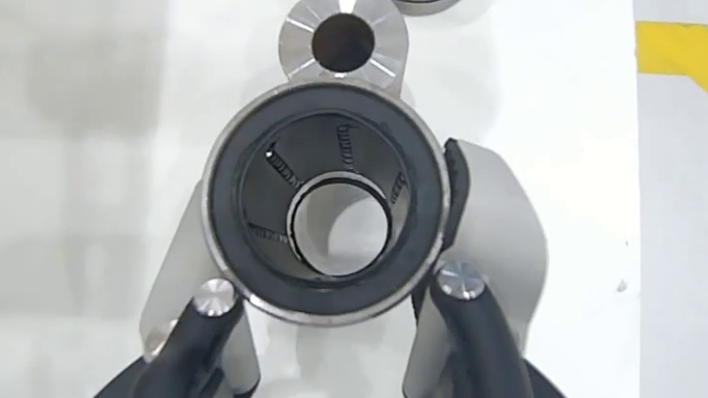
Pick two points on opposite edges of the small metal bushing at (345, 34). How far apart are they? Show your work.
True size ≈ 3.7 cm
Edge pixels: (281, 26), (407, 43)
Size in pixels = sqrt((407 - 281)^2 + (43 - 26)^2) = 127 px
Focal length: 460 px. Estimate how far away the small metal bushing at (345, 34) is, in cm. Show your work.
Depth = focal length * true size / size in pixels = 460 * 3.7 / 127 = 13.4 cm
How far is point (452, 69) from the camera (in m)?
0.179
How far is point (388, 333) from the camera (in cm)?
16.8
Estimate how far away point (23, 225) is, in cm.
18.6
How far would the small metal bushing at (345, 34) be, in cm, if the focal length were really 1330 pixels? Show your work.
Depth = focal length * true size / size in pixels = 1330 * 3.7 / 127 = 38.7 cm
